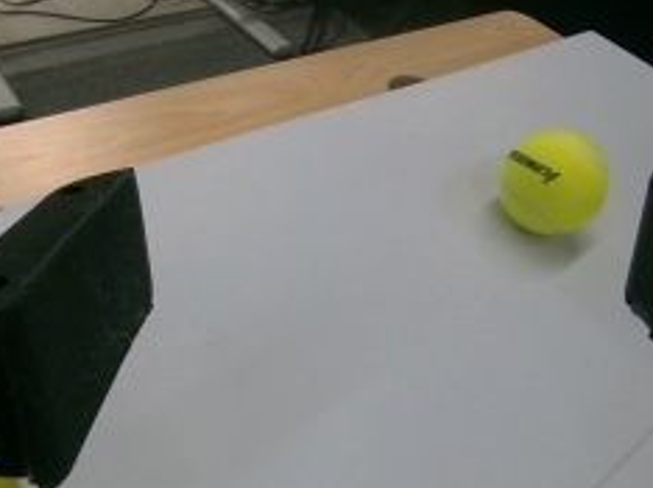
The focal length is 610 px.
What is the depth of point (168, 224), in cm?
34.1
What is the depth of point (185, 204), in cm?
35.4
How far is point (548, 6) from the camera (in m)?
1.409
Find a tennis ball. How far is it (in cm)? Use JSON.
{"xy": [553, 165], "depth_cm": 35.6}
